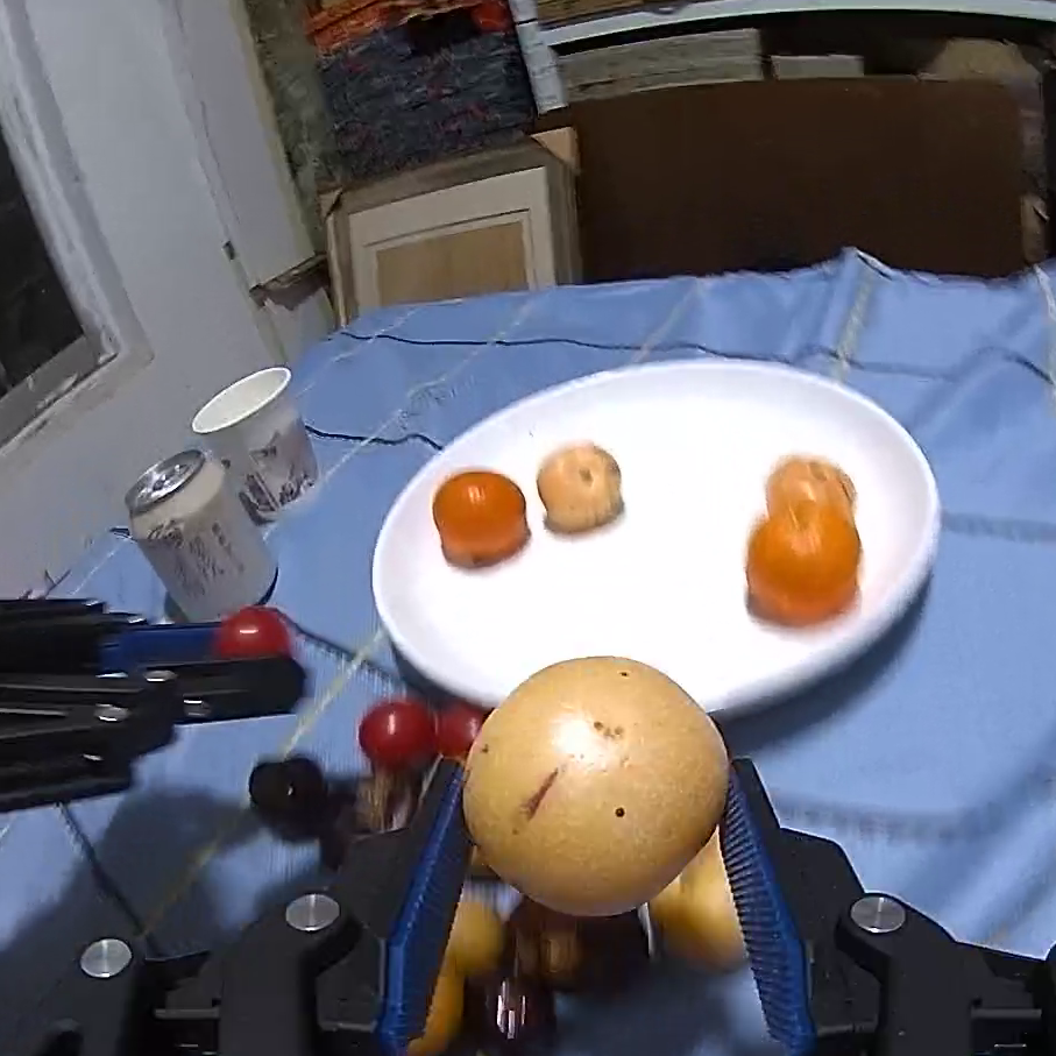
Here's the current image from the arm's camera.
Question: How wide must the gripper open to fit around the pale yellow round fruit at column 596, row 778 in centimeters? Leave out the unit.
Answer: 4

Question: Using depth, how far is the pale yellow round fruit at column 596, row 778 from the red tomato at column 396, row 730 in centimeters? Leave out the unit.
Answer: 17

